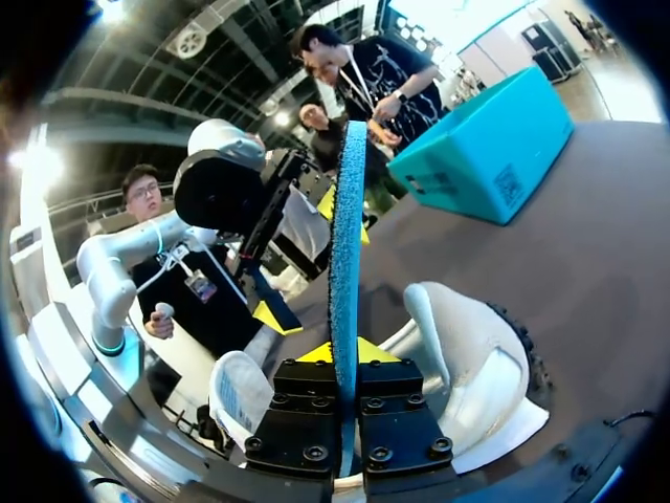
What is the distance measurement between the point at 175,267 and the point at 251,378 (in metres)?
0.841

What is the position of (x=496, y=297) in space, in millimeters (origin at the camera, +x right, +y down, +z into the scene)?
(147, 39, 183)

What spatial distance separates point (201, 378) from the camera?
6.624 feet

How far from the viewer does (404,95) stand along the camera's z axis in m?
0.662

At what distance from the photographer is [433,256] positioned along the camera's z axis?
13.28 inches

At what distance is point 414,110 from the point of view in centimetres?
69.8

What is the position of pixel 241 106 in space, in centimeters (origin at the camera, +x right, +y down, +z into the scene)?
(-285.9, -398.6, 428.4)

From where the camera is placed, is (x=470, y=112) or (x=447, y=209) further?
(x=470, y=112)

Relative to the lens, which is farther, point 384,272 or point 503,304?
point 384,272

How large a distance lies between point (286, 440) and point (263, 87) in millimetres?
6483

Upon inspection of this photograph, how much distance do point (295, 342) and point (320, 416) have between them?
1.679ft

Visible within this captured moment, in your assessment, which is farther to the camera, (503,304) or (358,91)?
(358,91)

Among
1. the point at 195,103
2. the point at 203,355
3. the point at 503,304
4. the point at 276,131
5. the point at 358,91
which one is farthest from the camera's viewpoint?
the point at 276,131

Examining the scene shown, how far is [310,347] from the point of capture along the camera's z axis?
0.432m

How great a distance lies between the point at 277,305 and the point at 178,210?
11.8 centimetres

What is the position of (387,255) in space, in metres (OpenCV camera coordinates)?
(0.086, -0.006, 0.496)

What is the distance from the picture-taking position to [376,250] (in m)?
0.581

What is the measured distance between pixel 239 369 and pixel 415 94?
96.1 cm

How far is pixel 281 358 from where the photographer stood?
50.6cm

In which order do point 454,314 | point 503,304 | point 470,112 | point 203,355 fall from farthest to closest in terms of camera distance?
point 203,355 → point 470,112 → point 503,304 → point 454,314

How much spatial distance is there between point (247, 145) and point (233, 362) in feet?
0.781

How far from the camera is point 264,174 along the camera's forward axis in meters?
0.176

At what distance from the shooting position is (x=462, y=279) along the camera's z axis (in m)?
0.247
